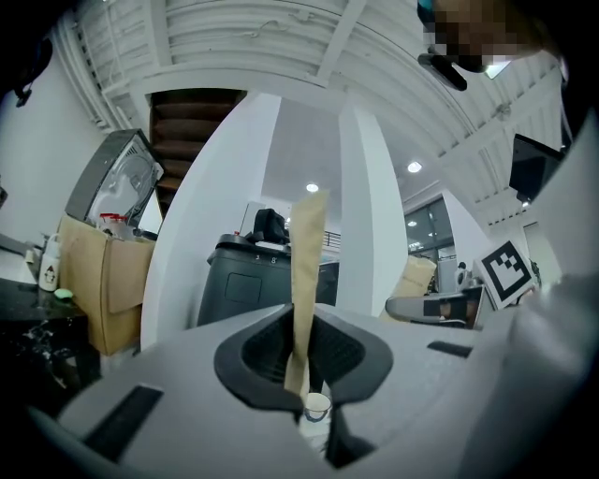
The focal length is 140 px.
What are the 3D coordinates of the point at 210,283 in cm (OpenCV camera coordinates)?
(-41.9, 21.8, 58.2)

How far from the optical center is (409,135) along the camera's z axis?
3.455 ft

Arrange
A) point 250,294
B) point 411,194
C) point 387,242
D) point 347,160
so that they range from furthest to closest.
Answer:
1. point 411,194
2. point 347,160
3. point 250,294
4. point 387,242

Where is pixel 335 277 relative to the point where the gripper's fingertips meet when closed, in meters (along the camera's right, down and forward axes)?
(0.234, 0.211, 0.796)

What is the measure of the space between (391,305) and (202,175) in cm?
84.7

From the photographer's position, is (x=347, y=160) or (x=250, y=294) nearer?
(x=250, y=294)

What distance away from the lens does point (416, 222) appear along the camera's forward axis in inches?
197.28

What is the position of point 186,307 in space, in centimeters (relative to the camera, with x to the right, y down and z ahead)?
(-62.2, 38.5, 61.1)

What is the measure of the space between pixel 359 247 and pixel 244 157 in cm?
129.6

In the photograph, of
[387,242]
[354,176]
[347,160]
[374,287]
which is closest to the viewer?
[374,287]

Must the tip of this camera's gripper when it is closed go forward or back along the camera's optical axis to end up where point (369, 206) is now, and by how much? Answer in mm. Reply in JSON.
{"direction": "forward", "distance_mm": 418}

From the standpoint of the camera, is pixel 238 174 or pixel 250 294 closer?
pixel 250 294

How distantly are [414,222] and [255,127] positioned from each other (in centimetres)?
670.3

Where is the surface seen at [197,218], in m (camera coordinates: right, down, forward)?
(-0.534, -0.102, 0.647)

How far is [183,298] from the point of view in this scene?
1.912ft

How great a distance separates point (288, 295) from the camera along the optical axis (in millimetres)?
654

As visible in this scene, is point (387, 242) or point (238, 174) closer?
point (387, 242)

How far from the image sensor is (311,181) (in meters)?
5.074

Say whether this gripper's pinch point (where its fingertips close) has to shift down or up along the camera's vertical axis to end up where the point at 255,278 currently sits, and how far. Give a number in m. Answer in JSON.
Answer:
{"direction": "down", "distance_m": 0.134}

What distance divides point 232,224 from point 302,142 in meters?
3.479

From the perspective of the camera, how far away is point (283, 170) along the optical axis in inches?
182.93

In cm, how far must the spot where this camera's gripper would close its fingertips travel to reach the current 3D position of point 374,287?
40.9

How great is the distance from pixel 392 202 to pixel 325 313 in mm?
656

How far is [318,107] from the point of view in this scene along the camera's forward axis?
3.343ft

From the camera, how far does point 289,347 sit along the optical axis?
9.4cm

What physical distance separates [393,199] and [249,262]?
73.1 centimetres

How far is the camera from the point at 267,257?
2.184ft
